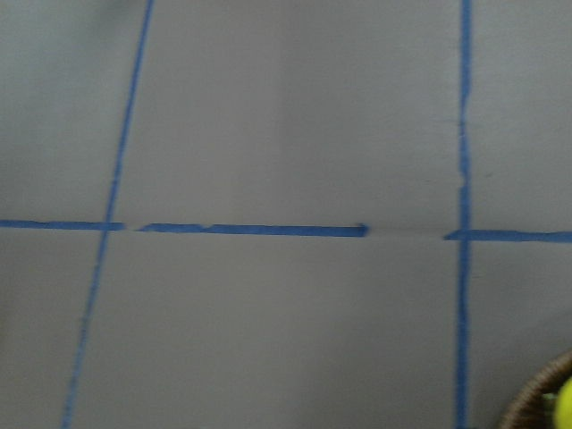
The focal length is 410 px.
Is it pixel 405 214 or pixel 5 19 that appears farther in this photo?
pixel 5 19

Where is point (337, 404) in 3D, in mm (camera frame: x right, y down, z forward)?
(46, 175, 376)

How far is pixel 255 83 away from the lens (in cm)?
48.4

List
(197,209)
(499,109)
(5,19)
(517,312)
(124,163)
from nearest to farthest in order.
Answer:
1. (517,312)
2. (499,109)
3. (197,209)
4. (124,163)
5. (5,19)

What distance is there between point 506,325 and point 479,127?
18.6 cm

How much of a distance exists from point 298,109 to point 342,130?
0.187 feet

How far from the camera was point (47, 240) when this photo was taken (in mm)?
512

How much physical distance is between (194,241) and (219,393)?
6.24 inches

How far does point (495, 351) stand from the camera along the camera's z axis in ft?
1.154

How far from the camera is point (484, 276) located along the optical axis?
36.8 centimetres

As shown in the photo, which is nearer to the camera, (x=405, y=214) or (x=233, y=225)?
(x=405, y=214)

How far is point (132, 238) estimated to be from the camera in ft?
1.572

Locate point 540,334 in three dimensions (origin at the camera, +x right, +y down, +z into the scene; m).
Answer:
(0.213, 0.102, 0.346)

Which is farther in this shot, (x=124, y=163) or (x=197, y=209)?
(x=124, y=163)

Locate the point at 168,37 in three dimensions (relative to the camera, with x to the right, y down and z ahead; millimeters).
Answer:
(-155, -230, 539)

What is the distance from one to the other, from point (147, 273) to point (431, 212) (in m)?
0.309

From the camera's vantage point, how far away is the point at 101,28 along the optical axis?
578 millimetres

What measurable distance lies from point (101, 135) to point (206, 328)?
28.6cm

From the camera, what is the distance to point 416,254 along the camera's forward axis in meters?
0.389

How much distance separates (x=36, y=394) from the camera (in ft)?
1.521

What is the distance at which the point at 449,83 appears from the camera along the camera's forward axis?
42.0 cm

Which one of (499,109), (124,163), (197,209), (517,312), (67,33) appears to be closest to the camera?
(517,312)

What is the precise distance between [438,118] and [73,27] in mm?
523
